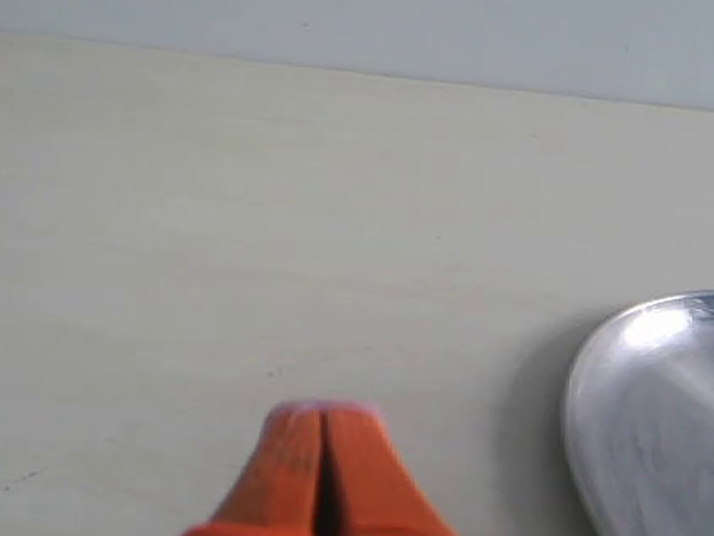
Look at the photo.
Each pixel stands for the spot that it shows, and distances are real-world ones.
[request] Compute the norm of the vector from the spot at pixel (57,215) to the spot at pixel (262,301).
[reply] Straight line: 13.3 centimetres.
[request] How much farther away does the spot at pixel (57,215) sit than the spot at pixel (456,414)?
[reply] Roughly 8.4 centimetres farther from the camera.
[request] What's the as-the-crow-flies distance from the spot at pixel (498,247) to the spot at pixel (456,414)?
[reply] roughly 14.1 centimetres
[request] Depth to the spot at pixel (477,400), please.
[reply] It's about 37.9 centimetres away.
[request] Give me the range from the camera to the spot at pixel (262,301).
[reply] The depth is 41.7 centimetres.
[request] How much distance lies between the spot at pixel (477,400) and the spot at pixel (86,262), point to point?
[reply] Roughly 21.0 centimetres.
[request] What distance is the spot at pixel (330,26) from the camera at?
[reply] The camera is 64.5 centimetres from the spot at pixel (330,26).
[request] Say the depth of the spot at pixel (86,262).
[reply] 42.5 centimetres or so.
